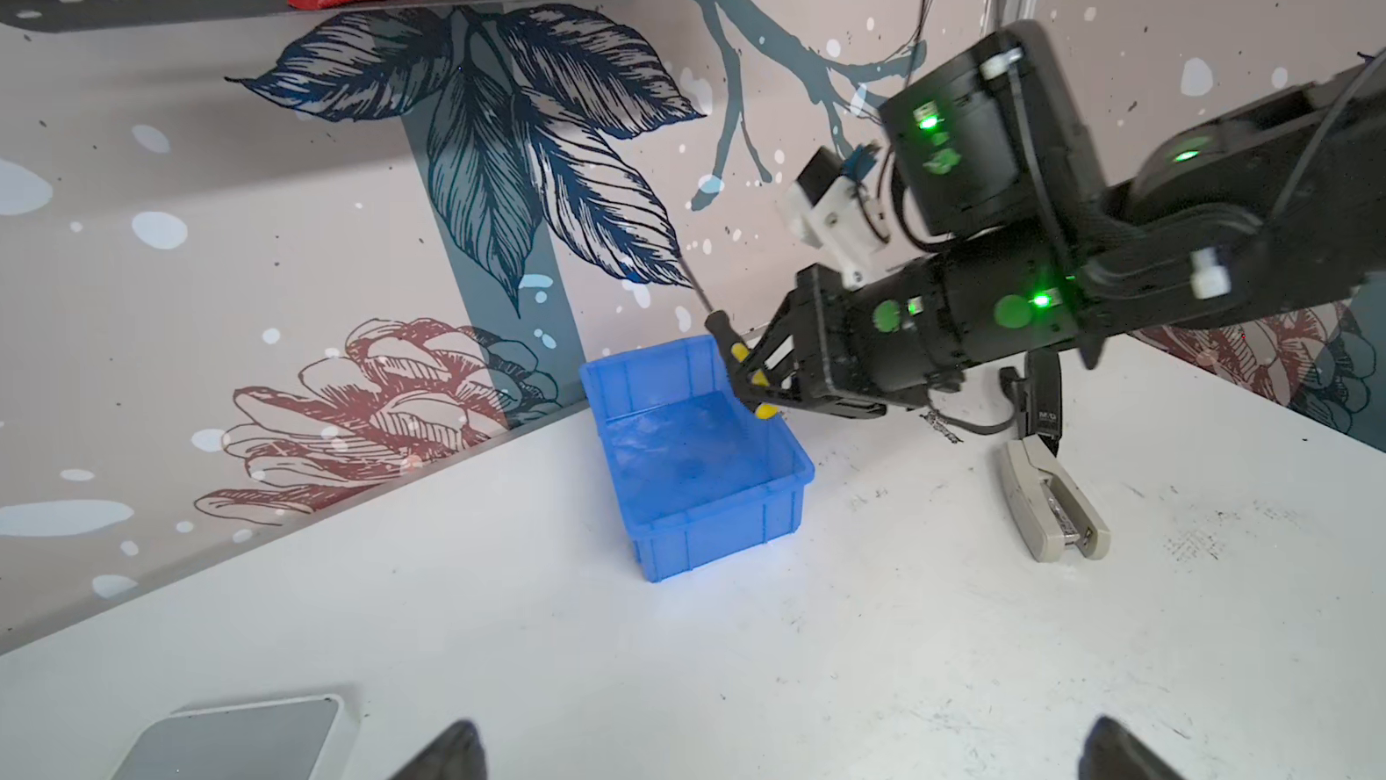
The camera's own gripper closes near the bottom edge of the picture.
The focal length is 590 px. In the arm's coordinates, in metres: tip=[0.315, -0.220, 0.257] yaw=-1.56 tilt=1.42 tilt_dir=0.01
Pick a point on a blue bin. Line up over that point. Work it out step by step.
Blue bin: pixel (708, 468)
Going straight down, the gripper lands: below the image
Error right in the image ≈ -0.056 m
Error up in the image ≈ 0.326 m
Image right, in the arm's axes = (cos(yaw), sin(yaw)) = (cos(-1.56), sin(-1.56)) = (0.011, -1.000)
Image up, in the arm's axes = (-sin(yaw), cos(yaw)) = (1.000, 0.011)
Move = error right × image right + error up × image up = -0.056 × (0.011, -1.000) + 0.326 × (1.000, 0.011) = (0.325, 0.060) m
Target = tip + move = (0.315, -0.220) + (0.325, 0.060) = (0.640, -0.160) m
Distance to move = √(0.325² + 0.060²) = 0.330 m
Lined up before the move (within 0.02 m)? 0.330 ≥ 0.02, so no
